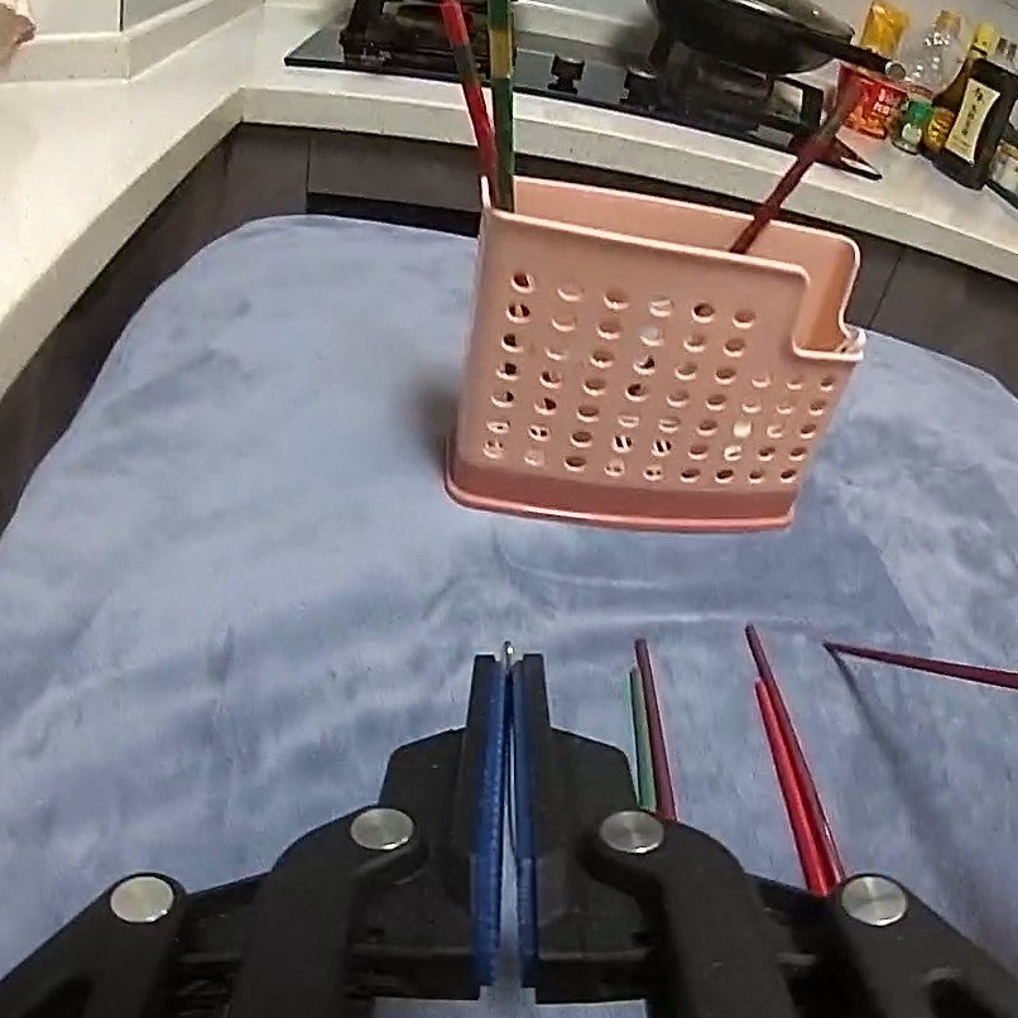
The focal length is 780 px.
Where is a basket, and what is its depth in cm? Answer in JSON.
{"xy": [658, 380], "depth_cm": 33.1}
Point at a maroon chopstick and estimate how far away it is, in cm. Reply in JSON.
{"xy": [897, 659], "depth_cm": 33.0}
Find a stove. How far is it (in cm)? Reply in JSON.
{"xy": [384, 38], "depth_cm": 88.2}
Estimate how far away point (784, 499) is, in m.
0.391
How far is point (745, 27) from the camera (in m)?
0.860
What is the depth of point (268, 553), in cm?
32.6
